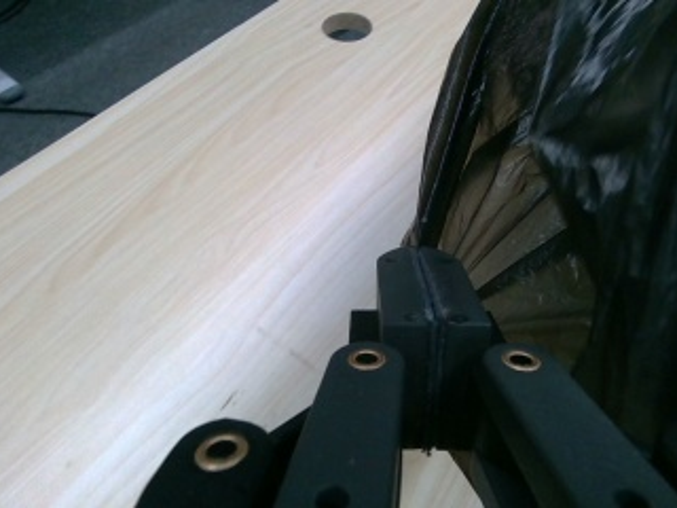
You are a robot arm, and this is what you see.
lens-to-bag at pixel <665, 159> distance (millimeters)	93
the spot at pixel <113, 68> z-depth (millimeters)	1532
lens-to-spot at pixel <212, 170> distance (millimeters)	362
